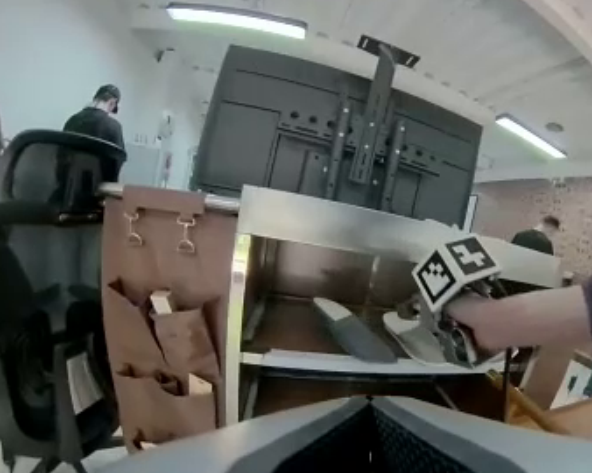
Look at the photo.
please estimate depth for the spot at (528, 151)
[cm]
The spot at (528, 151) sits about 328.3 cm away.
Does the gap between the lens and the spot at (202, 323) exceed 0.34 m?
Yep
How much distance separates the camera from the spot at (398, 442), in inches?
Depth: 2.8 in.
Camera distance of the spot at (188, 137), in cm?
Around 379.1 cm.
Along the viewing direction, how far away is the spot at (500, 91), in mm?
The depth is 2411 mm.
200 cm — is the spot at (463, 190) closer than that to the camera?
Yep
